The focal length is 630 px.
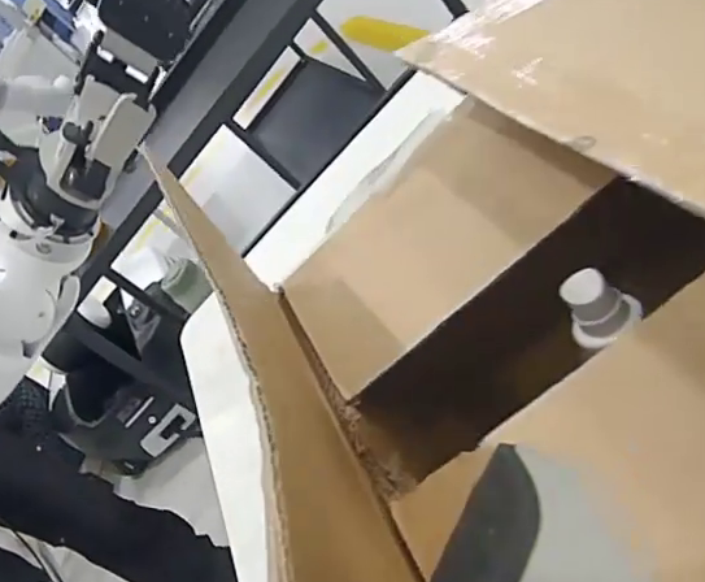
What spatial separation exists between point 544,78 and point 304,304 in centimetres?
14.5

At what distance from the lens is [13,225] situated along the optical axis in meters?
0.446

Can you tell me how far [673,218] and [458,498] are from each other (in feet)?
0.515

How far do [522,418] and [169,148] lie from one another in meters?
0.806

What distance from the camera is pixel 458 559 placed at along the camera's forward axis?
0.320ft

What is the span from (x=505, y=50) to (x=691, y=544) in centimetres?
22.2

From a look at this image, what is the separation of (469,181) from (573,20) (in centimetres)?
7.5

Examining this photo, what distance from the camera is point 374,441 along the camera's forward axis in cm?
27.6

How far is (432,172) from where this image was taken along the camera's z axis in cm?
35.4

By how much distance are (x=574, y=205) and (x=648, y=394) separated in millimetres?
94

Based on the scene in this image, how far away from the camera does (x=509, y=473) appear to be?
10.1 cm

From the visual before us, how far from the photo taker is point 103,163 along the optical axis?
0.423 metres

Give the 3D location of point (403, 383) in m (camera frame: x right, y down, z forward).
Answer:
(0.021, 0.044, 0.288)

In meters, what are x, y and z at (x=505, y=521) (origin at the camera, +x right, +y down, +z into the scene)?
(0.022, 0.034, 0.094)

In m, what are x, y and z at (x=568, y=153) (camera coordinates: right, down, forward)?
(0.087, -0.053, 0.307)

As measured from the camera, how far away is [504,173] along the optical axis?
321 millimetres

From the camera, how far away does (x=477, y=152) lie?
1.120 feet

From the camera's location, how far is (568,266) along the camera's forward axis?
29.3 centimetres
